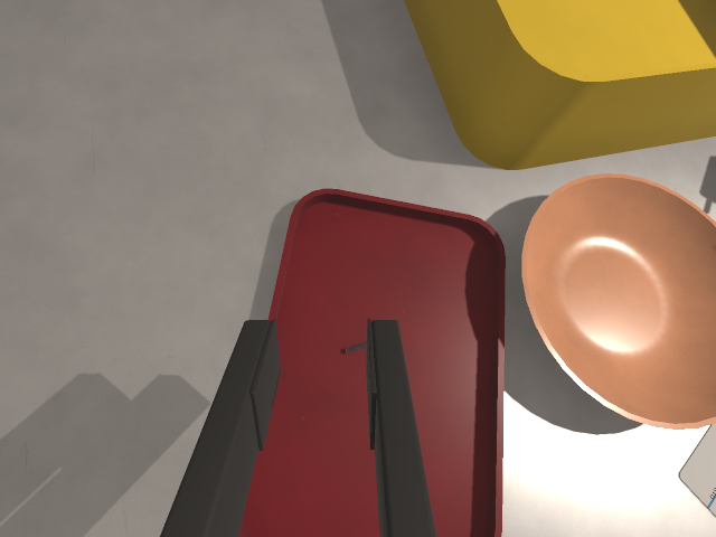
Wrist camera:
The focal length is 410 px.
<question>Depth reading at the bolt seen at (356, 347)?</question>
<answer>23.6 cm or so.</answer>
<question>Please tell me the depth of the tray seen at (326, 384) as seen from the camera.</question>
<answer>It's about 23.0 cm away.</answer>
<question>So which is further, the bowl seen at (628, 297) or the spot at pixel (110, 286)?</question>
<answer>It's the bowl seen at (628, 297).</answer>
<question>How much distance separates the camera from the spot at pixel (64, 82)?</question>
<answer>About 27.4 cm.</answer>
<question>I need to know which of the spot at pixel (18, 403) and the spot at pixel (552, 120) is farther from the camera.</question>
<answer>The spot at pixel (552, 120) is more distant.</answer>
